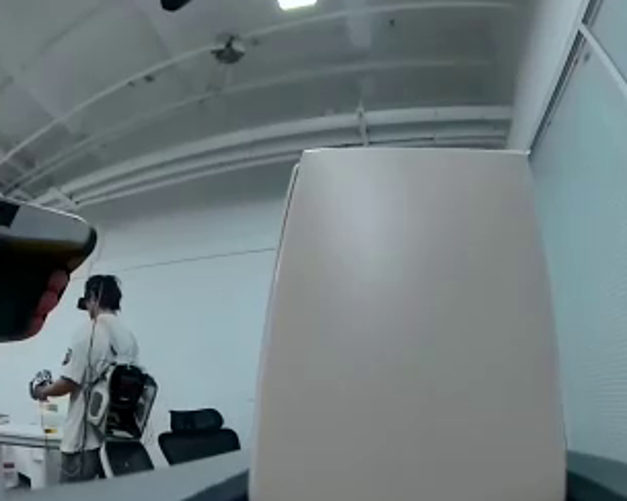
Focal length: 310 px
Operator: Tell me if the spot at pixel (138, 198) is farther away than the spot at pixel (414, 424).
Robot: yep
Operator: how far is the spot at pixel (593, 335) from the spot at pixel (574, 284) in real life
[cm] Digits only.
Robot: 26
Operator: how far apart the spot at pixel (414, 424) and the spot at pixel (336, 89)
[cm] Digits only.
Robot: 291
